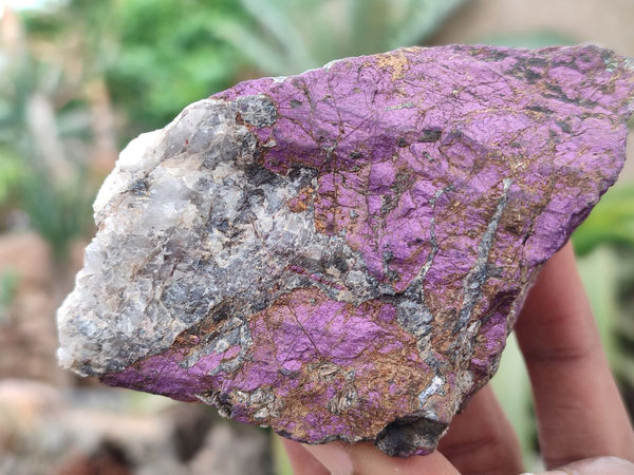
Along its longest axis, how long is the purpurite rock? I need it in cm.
roughly 11 cm

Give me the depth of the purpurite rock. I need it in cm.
roughly 16 cm

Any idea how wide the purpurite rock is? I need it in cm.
roughly 7 cm

